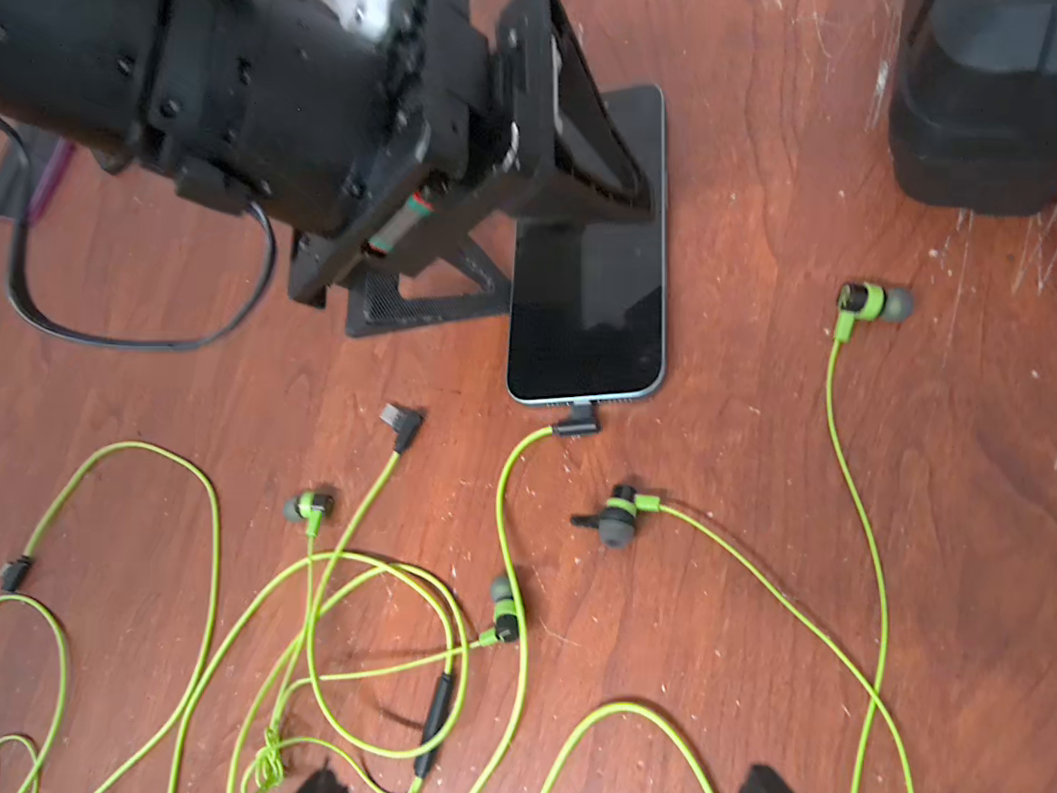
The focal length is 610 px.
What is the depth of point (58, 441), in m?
0.37
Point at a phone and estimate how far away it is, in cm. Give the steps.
Location: (588, 273)
Opposite edges: (516, 245), (664, 245)
Span in the image = 664 - 516 = 148 px
Actual span: about 6.9 cm
Depth = focal length * actual span / span in the image = 610 * 6.9 / 148 = 28.4 cm
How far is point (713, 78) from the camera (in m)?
0.28
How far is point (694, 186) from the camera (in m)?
0.27
